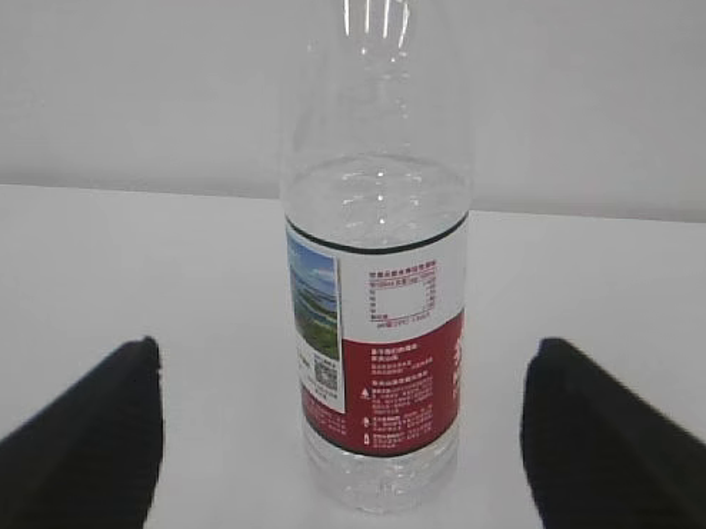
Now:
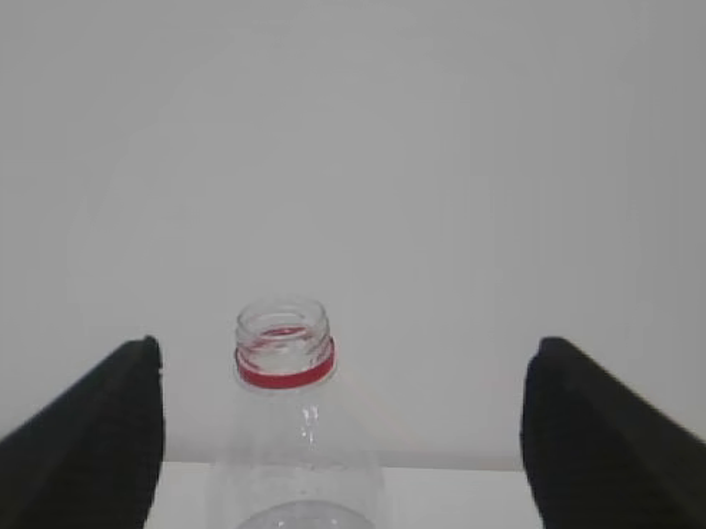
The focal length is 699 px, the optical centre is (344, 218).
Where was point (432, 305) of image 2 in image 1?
[509, 34]
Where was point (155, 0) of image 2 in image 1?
out of view
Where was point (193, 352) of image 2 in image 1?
[250, 86]
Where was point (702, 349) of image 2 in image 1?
out of view
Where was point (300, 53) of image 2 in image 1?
out of view
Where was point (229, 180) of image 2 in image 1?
out of view
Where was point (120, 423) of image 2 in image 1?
on the gripper
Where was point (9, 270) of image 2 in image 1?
out of view
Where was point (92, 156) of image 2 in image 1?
out of view
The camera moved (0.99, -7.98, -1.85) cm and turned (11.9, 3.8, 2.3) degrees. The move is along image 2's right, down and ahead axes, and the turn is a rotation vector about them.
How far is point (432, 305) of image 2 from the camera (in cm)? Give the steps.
In image 1: (509, 34)
Lens distortion: small
Corrected for the turn = (509, 34) rotated by (-11.9, -3.8, -2.3) degrees = (452, 179)
Disparity in y = 179 - 305 = -126 px
Pixels from centre = 179 - 218 = -39 px
Depth = (focal length * move down - pixels from centre * move ahead) / disparity = (699 * (-7.98) - (-39) * (-1.85)) / (-126) = (-5578.02 - 72.15) / (-126) = -5650.17 / (-126) = 44.8 cm
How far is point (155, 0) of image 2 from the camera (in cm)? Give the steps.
In image 1: out of view, so can't triangulate
Estimated depth: about 39.4 cm
